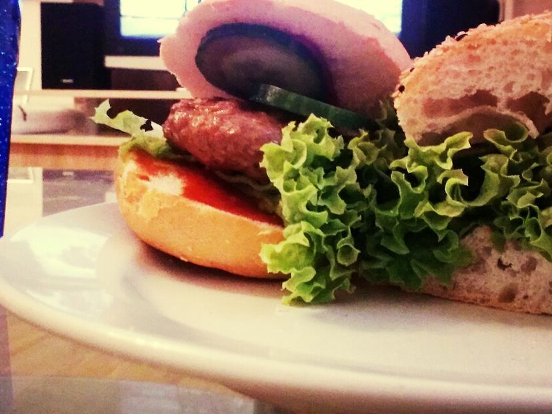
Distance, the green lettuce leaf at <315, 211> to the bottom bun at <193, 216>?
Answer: Roughly 5 centimeters in a straight line.
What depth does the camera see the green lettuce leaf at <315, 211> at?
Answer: It's about 34 centimeters away.
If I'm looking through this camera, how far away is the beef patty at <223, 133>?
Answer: Close to 38 centimeters.
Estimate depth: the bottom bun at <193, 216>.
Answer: It's roughly 37 centimeters from the lens.
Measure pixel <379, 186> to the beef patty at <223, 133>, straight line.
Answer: Around 6 centimeters, point to point.
